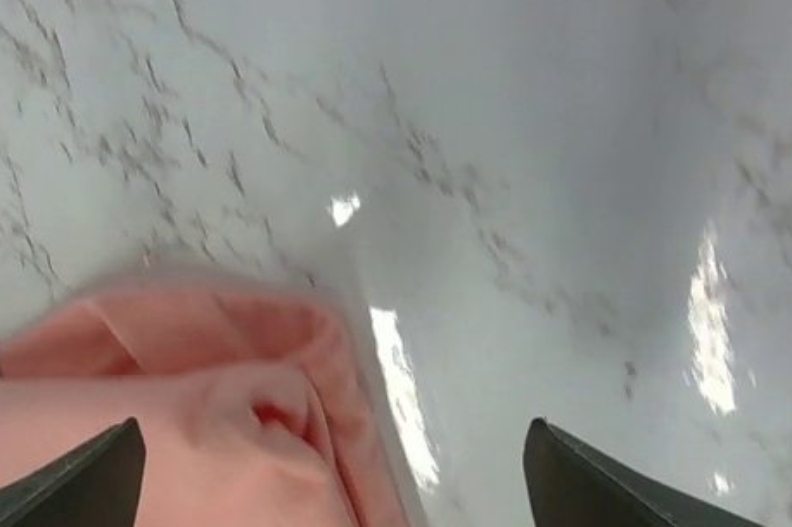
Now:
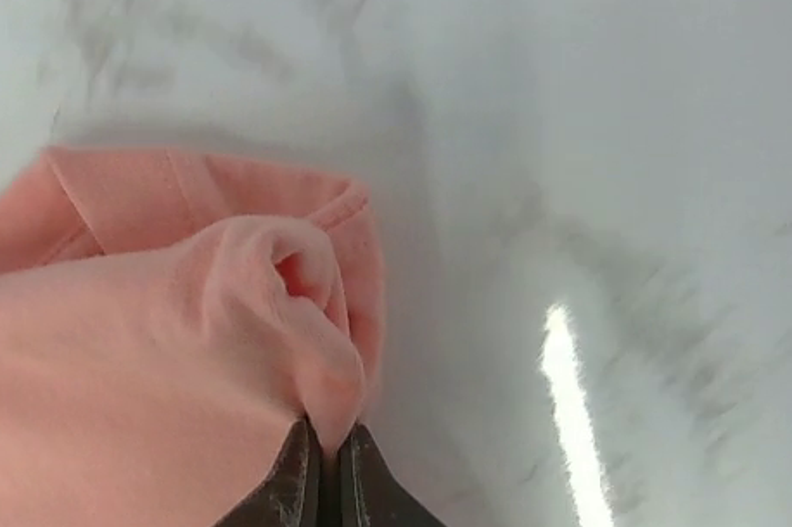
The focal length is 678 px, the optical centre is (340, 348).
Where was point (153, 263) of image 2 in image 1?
moved
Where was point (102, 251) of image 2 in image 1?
moved
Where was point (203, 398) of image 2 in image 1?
moved
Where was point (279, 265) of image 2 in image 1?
moved
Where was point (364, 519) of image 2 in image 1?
on the gripper
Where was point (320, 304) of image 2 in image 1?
moved
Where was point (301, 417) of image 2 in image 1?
moved
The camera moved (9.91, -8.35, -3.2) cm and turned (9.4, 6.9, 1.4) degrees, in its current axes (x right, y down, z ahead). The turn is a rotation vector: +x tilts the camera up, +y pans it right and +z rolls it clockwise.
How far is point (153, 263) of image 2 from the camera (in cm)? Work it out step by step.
Same point in image 1: it moved, so can't triangulate
Estimated depth ≈ 14.5 cm
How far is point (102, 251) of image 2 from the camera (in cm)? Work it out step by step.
Same point in image 1: it moved, so can't triangulate
Estimated depth ≈ 15.8 cm
